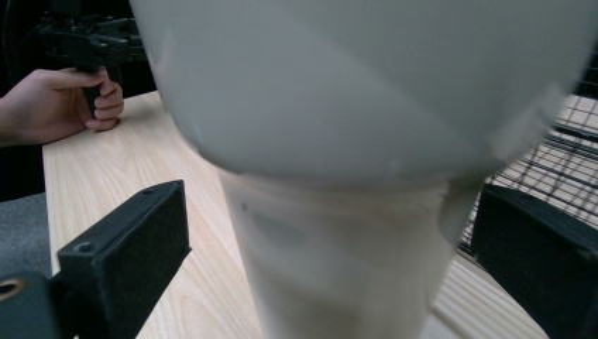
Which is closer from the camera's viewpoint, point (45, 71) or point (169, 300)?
point (169, 300)

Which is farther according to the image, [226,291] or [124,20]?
[124,20]

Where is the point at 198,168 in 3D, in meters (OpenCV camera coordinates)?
(-0.103, 0.000, 0.314)

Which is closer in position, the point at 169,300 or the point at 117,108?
the point at 169,300

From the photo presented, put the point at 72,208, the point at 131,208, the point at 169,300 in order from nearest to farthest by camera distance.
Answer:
the point at 131,208
the point at 169,300
the point at 72,208

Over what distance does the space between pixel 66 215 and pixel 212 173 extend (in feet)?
0.420

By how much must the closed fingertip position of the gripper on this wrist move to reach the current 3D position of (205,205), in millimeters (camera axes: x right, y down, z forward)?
(-90, 25, 155)

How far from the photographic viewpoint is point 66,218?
262mm

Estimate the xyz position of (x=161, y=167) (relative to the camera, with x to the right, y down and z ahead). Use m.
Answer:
(-0.143, -0.002, 0.319)

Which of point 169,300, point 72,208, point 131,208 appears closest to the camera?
point 131,208

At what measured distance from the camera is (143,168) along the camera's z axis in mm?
319

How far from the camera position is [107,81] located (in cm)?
36.2

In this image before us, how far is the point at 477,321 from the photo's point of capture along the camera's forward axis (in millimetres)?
173

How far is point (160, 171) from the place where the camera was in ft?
1.025

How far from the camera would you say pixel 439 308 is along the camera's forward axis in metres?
0.180

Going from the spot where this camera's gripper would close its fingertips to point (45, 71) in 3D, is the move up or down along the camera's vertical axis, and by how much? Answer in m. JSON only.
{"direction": "up", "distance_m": 0.113}

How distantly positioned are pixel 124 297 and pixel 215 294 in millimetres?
144

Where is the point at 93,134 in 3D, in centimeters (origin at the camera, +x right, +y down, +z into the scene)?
(-26.2, -4.4, 39.0)

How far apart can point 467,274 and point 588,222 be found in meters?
0.113

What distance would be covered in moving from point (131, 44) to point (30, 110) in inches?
5.53

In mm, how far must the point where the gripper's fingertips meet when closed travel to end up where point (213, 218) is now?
165

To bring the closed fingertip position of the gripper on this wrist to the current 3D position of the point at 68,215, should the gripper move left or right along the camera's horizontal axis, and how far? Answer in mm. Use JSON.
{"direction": "left", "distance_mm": 209}

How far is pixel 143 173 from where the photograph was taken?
31.2cm

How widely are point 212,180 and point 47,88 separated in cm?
22.0

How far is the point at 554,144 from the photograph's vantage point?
12.29 inches

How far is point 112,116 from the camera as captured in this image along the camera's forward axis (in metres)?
0.390

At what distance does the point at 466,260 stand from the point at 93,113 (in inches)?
16.82
